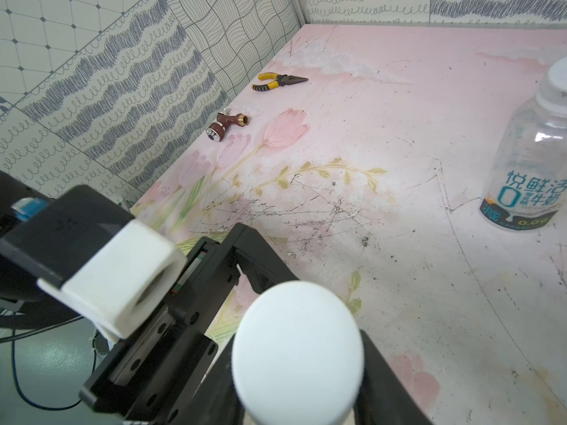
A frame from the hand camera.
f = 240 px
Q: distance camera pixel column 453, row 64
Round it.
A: About 0.40 metres.
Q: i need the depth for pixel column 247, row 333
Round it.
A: About 0.08 metres.
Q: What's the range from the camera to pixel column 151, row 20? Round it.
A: About 0.53 metres.
